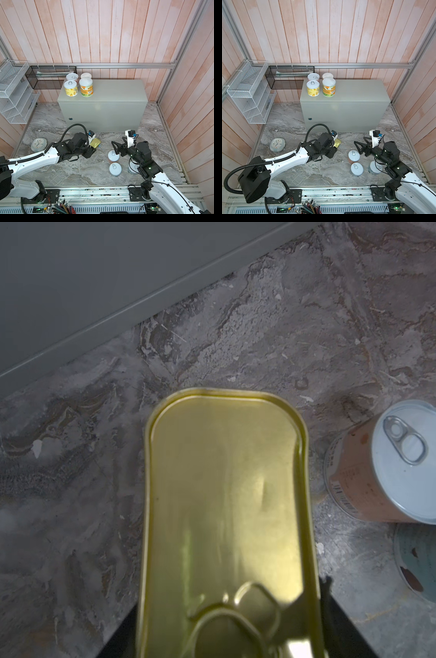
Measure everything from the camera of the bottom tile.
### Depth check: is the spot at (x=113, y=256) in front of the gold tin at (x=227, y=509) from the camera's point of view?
no

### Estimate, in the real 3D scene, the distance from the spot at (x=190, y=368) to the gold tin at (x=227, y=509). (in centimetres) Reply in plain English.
The spot at (x=190, y=368) and the gold tin at (x=227, y=509) sit about 16.6 cm from each other.

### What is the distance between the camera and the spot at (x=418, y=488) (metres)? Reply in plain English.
Relative to the camera, the spot at (x=418, y=488) sits at a depth of 0.154 m.

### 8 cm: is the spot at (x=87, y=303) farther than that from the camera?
yes

